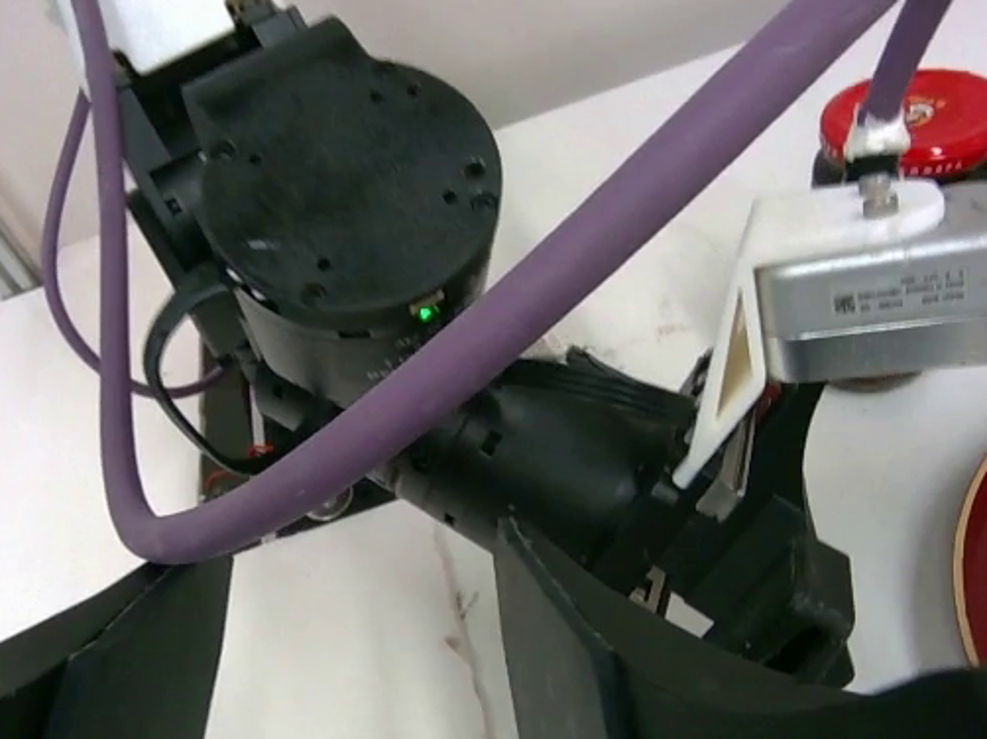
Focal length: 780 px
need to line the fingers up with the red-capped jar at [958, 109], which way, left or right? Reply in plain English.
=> Right, that's it.
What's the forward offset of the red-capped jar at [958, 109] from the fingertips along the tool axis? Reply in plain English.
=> 0.205 meters ahead.
